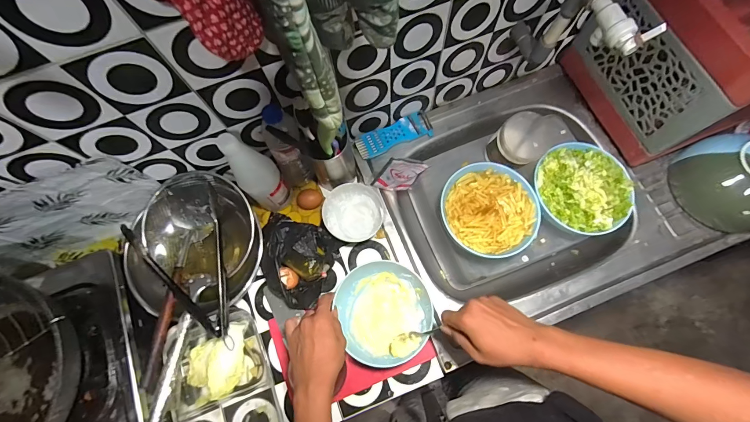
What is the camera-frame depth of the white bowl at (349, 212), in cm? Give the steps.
Opposite edges: (321, 213), (384, 213)
True size across the line of sight ≈ 12.7 cm
Apparent size = 384 − 321 = 63 px
Focal length ≈ 340 px
Distance = focal length × true size ÷ apparent size = 340 × 12.7 ÷ 63 = 68.5 cm
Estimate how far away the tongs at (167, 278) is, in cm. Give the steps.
Opposite edges: (209, 183), (224, 338)
True size across the line of sight ≈ 27.8 cm
Apparent size = √((224 − 209)² + (338 − 183)²) = 156 px
Distance = focal length × true size ÷ apparent size = 340 × 27.8 ÷ 156 = 60.6 cm
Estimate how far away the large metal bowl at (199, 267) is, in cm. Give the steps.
Opposite edges: (207, 171), (207, 314)
True size across the line of sight ≈ 26.9 cm
Apparent size = 314 − 171 = 143 px
Distance = focal length × true size ÷ apparent size = 340 × 26.9 ÷ 143 = 64.0 cm
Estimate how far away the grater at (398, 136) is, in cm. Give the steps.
Opposite edges: (356, 149), (429, 121)
True size across the line of sight ≈ 17.2 cm
Apparent size = √((429 − 356)² + (149 − 121)²) = 78 px
Distance = focal length × true size ÷ apparent size = 340 × 17.2 ÷ 78 = 75.0 cm
